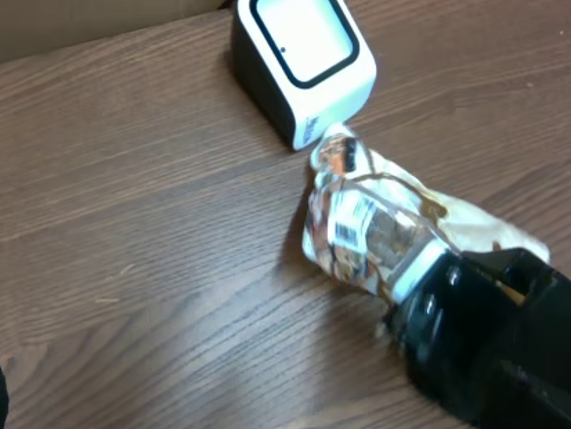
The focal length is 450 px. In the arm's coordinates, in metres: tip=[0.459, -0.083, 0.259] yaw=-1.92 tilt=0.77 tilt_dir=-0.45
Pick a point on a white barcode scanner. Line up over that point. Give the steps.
White barcode scanner: at (304, 64)
Where the gripper would land: (201, 375)
Offset right in the picture ≈ 0.071 m
Offset up in the picture ≈ 0.234 m
Picture right, in the arm's axes = (cos(yaw), sin(yaw)) = (cos(-1.92), sin(-1.92)) = (-0.342, -0.940)
Picture up, in the arm's axes = (-sin(yaw), cos(yaw)) = (0.940, -0.342)
Move = offset right × picture right + offset up × picture up = 0.071 × (-0.342, -0.940) + 0.234 × (0.940, -0.342) = (0.196, -0.147) m
Target = tip + move = (0.459, -0.083) + (0.196, -0.147) = (0.655, -0.230) m
Distance to move = √(0.196² + (-0.147)²) = 0.245 m
Lined up already (within 0.02 m)? 0.245 ≥ 0.02, so no
